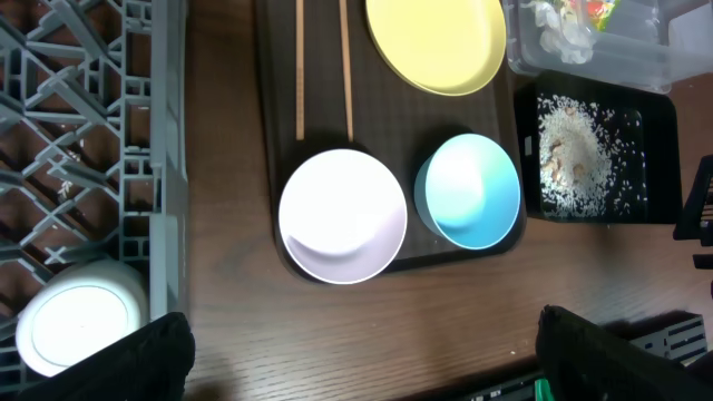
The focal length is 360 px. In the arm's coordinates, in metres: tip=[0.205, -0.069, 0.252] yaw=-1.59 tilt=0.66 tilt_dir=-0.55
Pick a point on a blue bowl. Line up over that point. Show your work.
Blue bowl: at (466, 191)
Where the gripper would land: (253, 262)
Error right in the picture ≈ 0.230 m
Error up in the picture ≈ 0.078 m
Picture right, in the arm's axes = (cos(yaw), sin(yaw)) = (cos(-1.59), sin(-1.59)) = (-0.019, -1.000)
Picture up, in the arm's axes = (-sin(yaw), cos(yaw)) = (1.000, -0.019)
Move = error right * picture right + error up * picture up = 0.230 * (-0.019, -1.000) + 0.078 * (1.000, -0.019) = (0.074, -0.231) m
Goal = tip + move = (0.205, -0.069) + (0.074, -0.231) = (0.279, -0.300) m
Length of the move = sqrt(0.074^2 + (-0.231)^2) = 0.243 m
Lined up before moving (within 0.02 m)? 0.243 >= 0.02, so no
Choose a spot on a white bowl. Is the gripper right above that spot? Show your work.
White bowl: at (342, 217)
Where the gripper would land: (253, 262)
Error right in the picture ≈ 0.083 m
Error up in the picture ≈ 0.044 m
Picture right, in the arm's axes = (cos(yaw), sin(yaw)) = (cos(-1.59), sin(-1.59)) = (-0.019, -1.000)
Picture up, in the arm's axes = (-sin(yaw), cos(yaw)) = (1.000, -0.019)
Move = error right * picture right + error up * picture up = 0.083 * (-0.019, -1.000) + 0.044 * (1.000, -0.019) = (0.042, -0.084) m
Goal = tip + move = (0.205, -0.069) + (0.042, -0.084) = (0.247, -0.153) m
Length of the move = sqrt(0.042^2 + (-0.084)^2) = 0.094 m
Lined up (within 0.02 m)? 0.094 >= 0.02, so no
